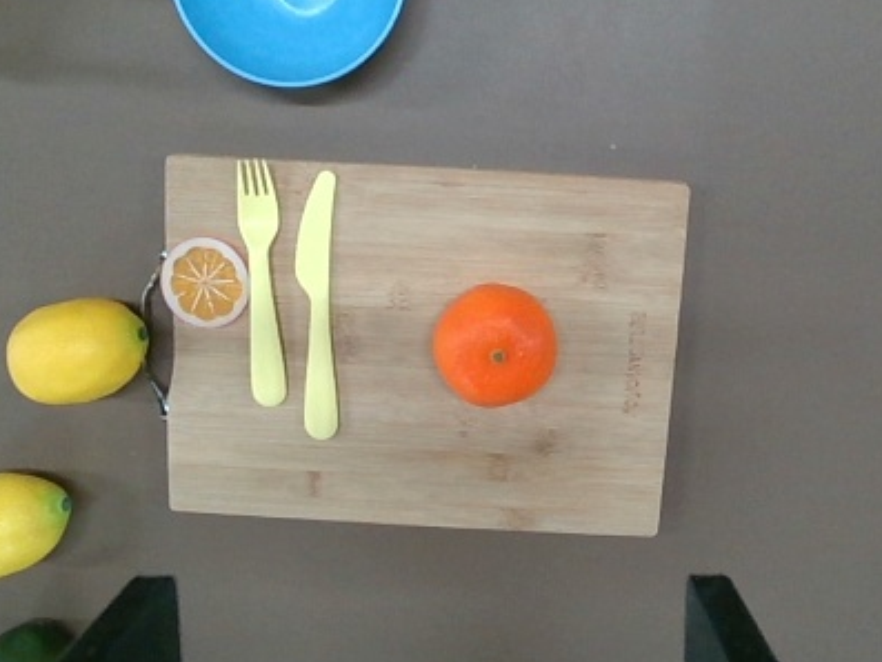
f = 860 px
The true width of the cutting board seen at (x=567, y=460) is 13 in.
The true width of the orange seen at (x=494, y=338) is 3 in.
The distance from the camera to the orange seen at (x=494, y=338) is 19 in.
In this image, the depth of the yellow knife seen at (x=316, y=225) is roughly 21 in.
